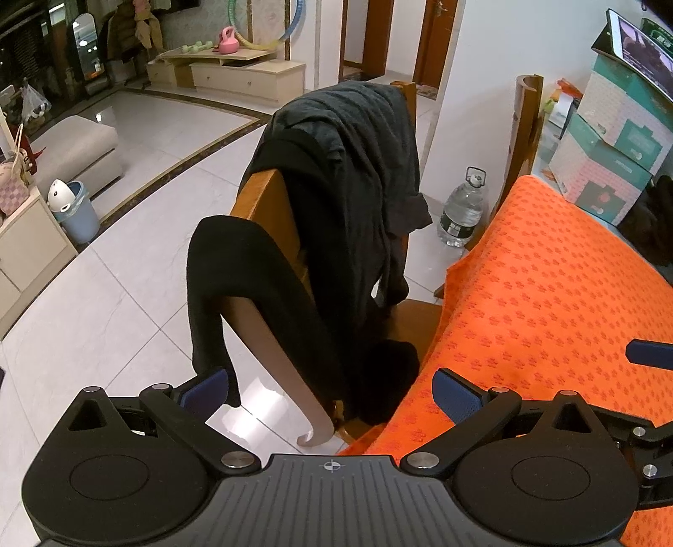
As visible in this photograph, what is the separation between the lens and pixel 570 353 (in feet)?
0.895

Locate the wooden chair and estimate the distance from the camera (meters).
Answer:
[269,202], 0.237 meters

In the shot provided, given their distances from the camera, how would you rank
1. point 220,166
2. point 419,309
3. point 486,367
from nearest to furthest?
point 486,367
point 419,309
point 220,166

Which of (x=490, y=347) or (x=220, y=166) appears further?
(x=220, y=166)

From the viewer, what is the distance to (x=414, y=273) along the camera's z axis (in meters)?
1.301

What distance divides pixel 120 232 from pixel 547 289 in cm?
175.7

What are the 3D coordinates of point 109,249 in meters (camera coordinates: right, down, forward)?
(-1.140, -0.194, 1.282)

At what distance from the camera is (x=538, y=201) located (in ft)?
1.414

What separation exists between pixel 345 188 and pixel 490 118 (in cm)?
106.6

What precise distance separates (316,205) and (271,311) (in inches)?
4.99

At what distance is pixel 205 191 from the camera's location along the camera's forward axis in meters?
1.556

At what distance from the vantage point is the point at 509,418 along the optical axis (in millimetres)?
74

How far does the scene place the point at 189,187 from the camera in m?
1.575

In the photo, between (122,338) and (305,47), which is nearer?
(122,338)

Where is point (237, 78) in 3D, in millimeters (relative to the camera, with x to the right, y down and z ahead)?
(-868, -1901, 2265)

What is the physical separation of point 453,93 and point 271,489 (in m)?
1.377

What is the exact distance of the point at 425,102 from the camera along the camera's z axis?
2654 mm

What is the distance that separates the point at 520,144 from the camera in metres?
0.635
